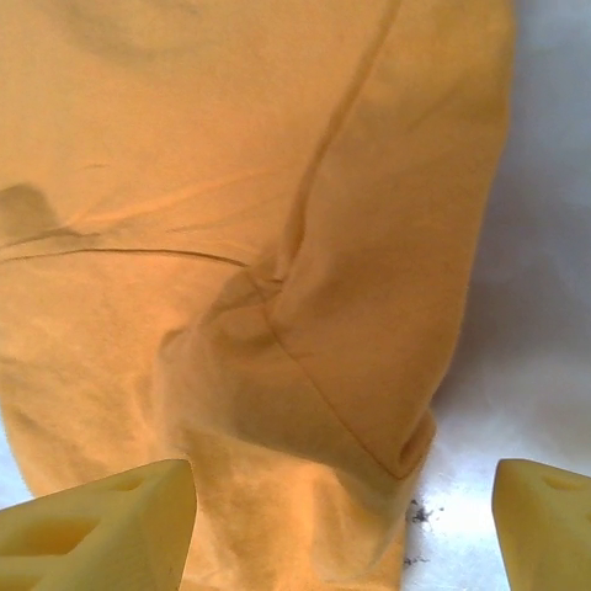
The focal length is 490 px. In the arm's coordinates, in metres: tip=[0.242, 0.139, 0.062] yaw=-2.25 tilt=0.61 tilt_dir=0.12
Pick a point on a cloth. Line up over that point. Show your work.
Cloth: at (216, 203)
Where the gripper would land: (400, 436)
Error right in the picture ≈ -0.068 m
Error up in the picture ≈ 0.066 m
Picture right, in the arm's axes = (cos(yaw), sin(yaw)) = (cos(-2.25), sin(-2.25)) = (-0.628, -0.778)
Picture up, in the arm's axes = (-sin(yaw), cos(yaw)) = (0.778, -0.628)
Move = error right × picture right + error up × picture up = -0.068 × (-0.628, -0.778) + 0.066 × (0.778, -0.628) = (0.094, 0.011) m
Target = tip + move = (0.242, 0.139) + (0.094, 0.011) = (0.336, 0.150) m
Length of the move = √(0.094² + 0.011²) = 0.095 m
Lined up before moving (within 0.02 m)? 0.095 ≥ 0.02, so no
